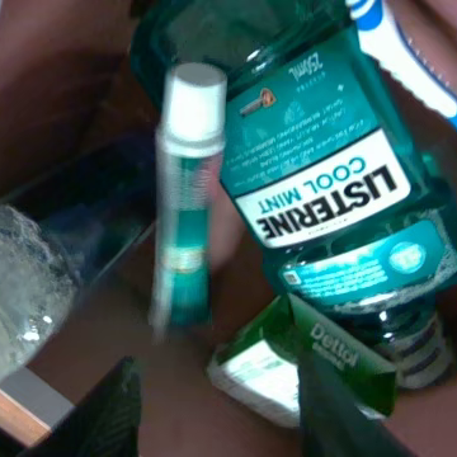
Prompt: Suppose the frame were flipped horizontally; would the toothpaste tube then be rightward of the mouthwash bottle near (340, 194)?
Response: yes

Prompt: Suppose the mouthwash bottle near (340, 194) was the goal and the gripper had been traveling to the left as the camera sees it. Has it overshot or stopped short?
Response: overshot

